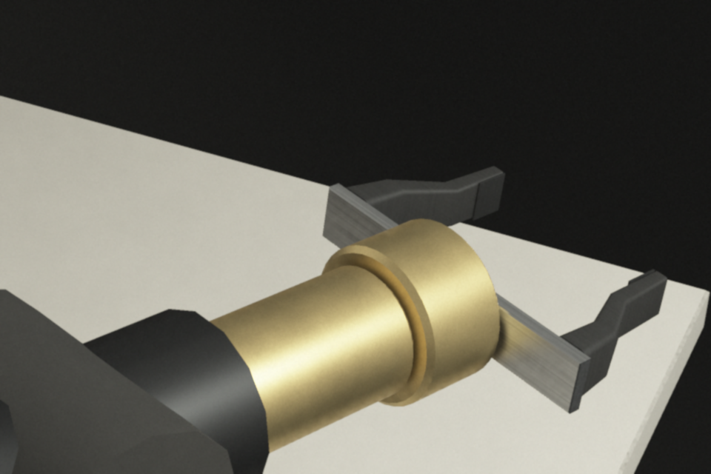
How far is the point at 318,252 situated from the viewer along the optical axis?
1167 millimetres

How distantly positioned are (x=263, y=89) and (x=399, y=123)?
18.6cm

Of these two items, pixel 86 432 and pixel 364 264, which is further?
pixel 364 264

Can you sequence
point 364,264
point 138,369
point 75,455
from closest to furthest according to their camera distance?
point 75,455 < point 138,369 < point 364,264

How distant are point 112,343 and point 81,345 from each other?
0.046 feet

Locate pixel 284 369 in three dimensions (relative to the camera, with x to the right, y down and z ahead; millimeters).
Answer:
(-24, 45, 688)

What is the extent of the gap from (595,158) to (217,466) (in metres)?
1.91

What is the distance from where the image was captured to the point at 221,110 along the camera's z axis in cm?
256.1

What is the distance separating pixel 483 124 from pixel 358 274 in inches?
72.69

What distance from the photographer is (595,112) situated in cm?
259.5

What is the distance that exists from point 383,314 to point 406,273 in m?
0.02

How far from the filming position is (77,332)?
1.10 meters

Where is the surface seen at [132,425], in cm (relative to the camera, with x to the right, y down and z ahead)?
(-6.6, 5.6, 61.0)

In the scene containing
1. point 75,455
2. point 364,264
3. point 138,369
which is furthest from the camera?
point 364,264

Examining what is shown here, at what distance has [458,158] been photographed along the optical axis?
8.182ft

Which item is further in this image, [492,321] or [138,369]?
[492,321]

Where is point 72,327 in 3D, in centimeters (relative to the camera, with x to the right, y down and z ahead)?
(-15.2, 4.9, 110.2)

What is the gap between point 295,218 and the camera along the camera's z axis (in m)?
1.19

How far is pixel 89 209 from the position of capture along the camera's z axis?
3.914 feet

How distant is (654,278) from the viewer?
2.555 feet

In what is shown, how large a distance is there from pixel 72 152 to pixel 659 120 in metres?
1.46

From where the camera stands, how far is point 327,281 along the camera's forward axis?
72.3 cm
